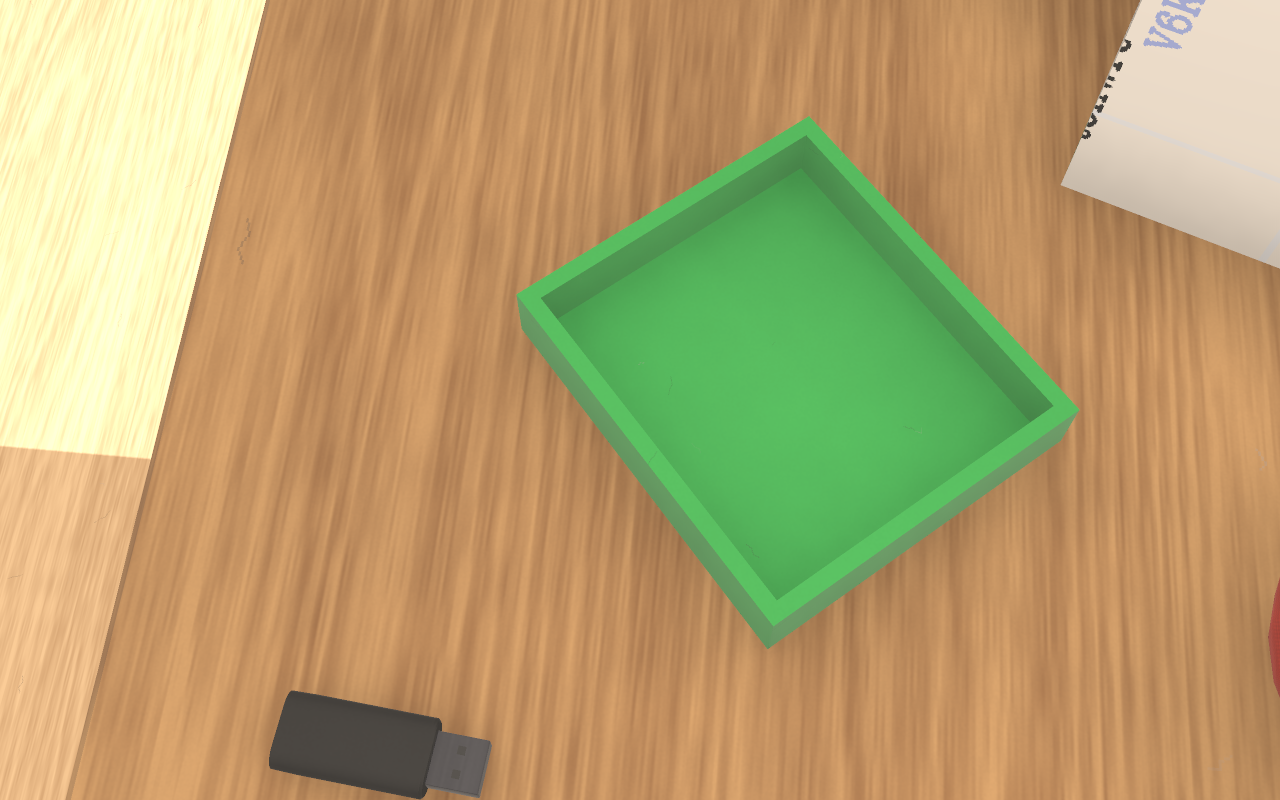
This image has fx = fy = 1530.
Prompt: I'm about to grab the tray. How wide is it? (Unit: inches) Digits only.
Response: 3.6

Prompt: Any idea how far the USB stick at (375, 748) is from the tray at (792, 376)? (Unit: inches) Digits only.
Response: 5.3

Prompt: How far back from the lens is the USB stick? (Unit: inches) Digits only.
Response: 13.2

